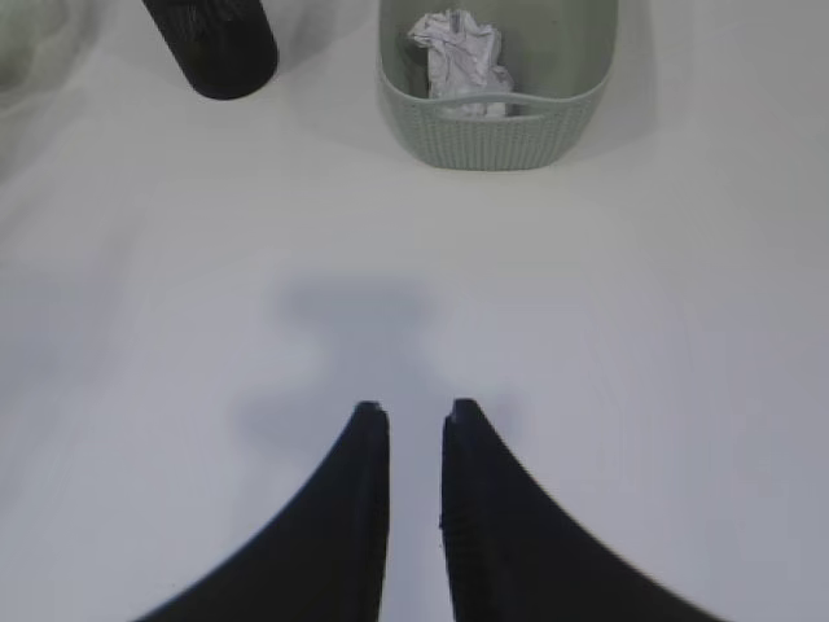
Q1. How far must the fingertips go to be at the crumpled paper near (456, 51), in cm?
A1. 38.6 cm

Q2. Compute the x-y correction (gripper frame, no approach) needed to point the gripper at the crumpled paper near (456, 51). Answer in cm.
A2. right 4.0 cm and up 3.8 cm

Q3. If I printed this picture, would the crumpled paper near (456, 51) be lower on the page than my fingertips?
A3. no

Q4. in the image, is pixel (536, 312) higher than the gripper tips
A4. yes

